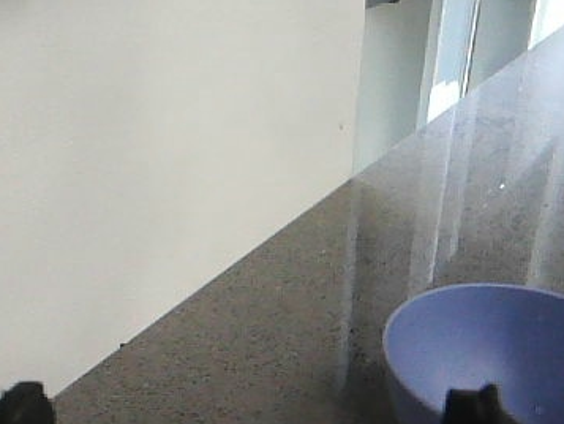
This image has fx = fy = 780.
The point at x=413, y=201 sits 73.8 cm from the camera.
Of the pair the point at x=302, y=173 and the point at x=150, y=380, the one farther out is the point at x=302, y=173.
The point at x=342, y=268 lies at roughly 61.9 cm from the camera.
